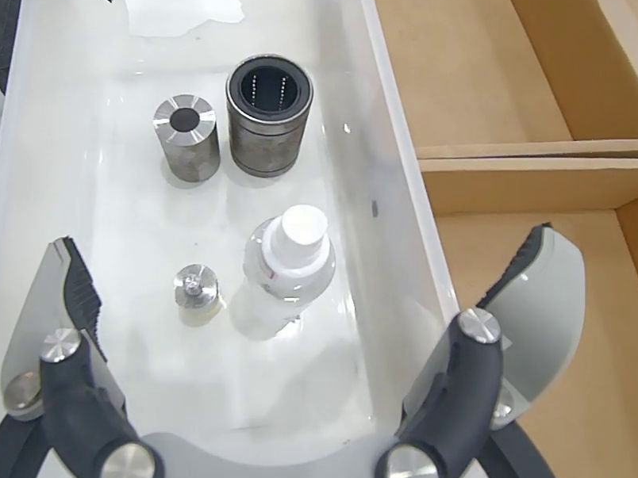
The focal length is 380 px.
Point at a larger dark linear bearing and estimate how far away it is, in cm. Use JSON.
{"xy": [270, 93], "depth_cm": 25.0}
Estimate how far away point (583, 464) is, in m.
0.22
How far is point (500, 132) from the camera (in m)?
0.31
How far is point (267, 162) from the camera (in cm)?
25.7
